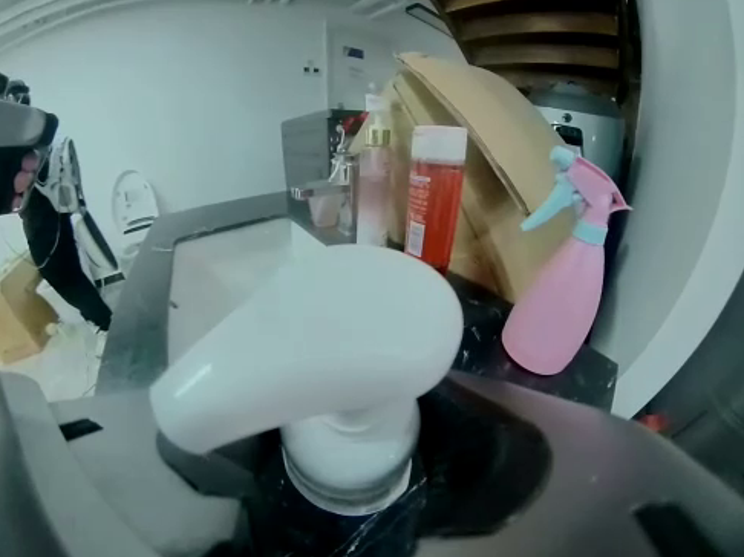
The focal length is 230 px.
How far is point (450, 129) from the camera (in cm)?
20.9
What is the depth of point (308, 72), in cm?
215.0
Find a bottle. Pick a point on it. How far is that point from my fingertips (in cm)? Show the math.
Where the fingertips would meet: pixel (340, 353), depth ~ 10.7 cm
Bottle: pixel (438, 149), depth ~ 21.4 cm
Forward = object depth - fingertip depth = 21.4 - 10.7 = 10.7 cm
Right of the fingertips ~ 9.1 cm
Down from the fingertips ~ -15.0 cm
Distance = sqrt(forward**2 + right**2 + down**2) = sqrt(10.7**2 + 9.1**2 + (-15.0)**2) = 20.5 cm
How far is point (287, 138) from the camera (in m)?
1.127
